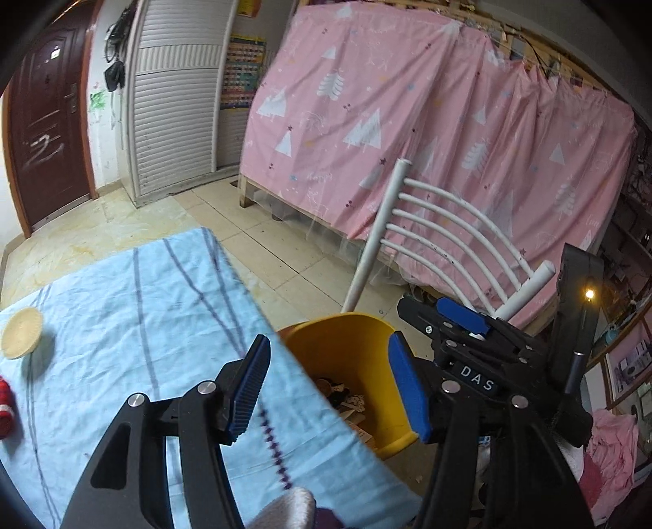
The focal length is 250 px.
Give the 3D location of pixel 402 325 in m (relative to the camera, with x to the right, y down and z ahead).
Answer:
(0.402, 0.255, 1.274)

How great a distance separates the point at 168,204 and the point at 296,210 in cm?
103.9

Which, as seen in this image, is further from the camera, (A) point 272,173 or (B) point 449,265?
(A) point 272,173

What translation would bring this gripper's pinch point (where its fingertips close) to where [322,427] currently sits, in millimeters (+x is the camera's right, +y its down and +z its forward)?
(-4, 82, 38)

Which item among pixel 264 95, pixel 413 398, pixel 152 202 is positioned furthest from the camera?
pixel 152 202

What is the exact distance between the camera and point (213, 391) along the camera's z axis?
0.071 meters

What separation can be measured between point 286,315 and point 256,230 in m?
0.701

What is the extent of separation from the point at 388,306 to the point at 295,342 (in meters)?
1.050

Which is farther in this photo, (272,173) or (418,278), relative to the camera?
(272,173)

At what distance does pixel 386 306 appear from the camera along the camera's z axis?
1.341 meters

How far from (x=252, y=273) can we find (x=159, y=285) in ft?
3.633

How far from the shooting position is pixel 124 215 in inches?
55.09

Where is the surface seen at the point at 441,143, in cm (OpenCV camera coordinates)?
(52.8, -62.3, 95.4)

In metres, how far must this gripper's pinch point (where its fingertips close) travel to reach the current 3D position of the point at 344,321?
0.281

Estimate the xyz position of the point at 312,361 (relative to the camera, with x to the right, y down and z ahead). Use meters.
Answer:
(-0.027, 0.158, 0.453)

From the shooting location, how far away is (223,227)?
1.530 m

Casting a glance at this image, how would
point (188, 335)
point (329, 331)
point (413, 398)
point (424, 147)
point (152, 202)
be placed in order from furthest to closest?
1. point (152, 202)
2. point (424, 147)
3. point (329, 331)
4. point (188, 335)
5. point (413, 398)

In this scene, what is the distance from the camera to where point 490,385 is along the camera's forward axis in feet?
0.341

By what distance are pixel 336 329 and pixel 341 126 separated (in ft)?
3.630

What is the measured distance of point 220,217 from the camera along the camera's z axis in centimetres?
159.3

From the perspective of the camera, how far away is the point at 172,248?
0.862 ft

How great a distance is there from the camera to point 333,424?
0.570 feet

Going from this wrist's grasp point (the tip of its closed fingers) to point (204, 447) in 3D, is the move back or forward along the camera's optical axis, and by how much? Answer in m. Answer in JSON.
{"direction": "back", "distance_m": 0.082}

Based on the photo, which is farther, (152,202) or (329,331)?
(152,202)

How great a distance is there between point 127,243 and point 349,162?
56.72 inches

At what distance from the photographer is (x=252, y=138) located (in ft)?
4.485

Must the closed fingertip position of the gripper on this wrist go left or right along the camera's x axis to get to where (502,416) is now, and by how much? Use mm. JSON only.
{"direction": "right", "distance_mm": 60}
